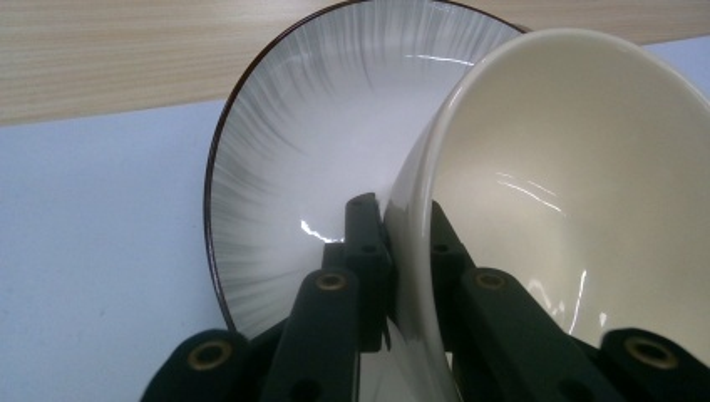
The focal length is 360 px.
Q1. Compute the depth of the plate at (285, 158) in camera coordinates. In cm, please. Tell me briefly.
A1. Somewhere near 13.1 cm.

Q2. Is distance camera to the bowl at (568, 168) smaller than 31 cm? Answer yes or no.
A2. Yes.

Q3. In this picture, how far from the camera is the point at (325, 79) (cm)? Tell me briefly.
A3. Close to 14.2 cm.

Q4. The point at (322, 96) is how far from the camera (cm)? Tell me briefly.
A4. Around 14.2 cm.

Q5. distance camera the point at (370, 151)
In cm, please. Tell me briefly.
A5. Roughly 14.9 cm.

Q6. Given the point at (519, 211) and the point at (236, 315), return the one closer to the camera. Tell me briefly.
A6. It's the point at (236, 315).

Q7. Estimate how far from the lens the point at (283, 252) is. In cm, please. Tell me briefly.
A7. Estimated at 12.3 cm.

